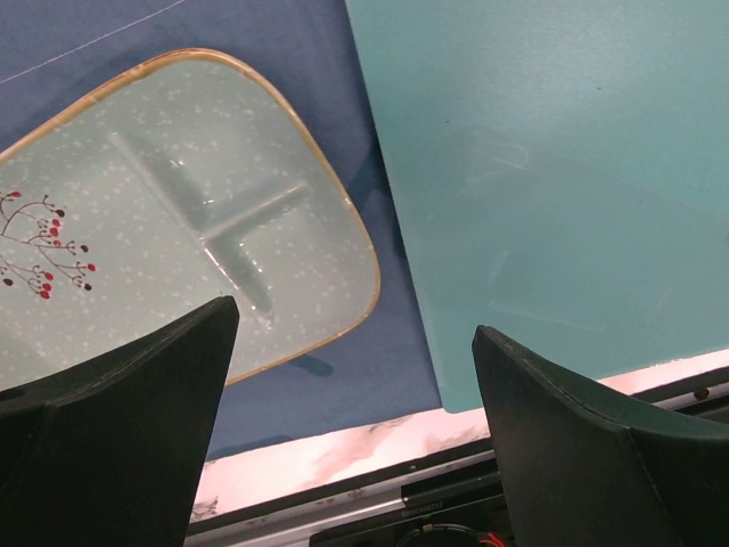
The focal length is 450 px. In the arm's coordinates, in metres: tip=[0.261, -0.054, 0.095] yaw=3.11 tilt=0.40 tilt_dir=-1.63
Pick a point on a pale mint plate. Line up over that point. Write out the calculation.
Pale mint plate: at (161, 217)
Going straight down, the gripper lands at: (352, 263)
Offset right in the picture ≈ -0.086 m
Offset up in the picture ≈ 0.018 m
Picture right, in the arm's axes = (cos(yaw), sin(yaw)) = (cos(3.11), sin(3.11)) = (-1.000, 0.032)
Picture up, in the arm's axes = (-sin(yaw), cos(yaw)) = (-0.032, -1.000)
Move = offset right · picture right + offset up · picture up = -0.086 · (-1.000, 0.032) + 0.018 · (-0.032, -1.000) = (0.085, -0.021) m
New position = tip + move = (0.261, -0.054) + (0.085, -0.021) = (0.346, -0.075) m
Distance to move = √(0.085² + (-0.021)²) = 0.088 m
Lined up before the move (within 0.02 m)? 0.088 ≥ 0.02, so no
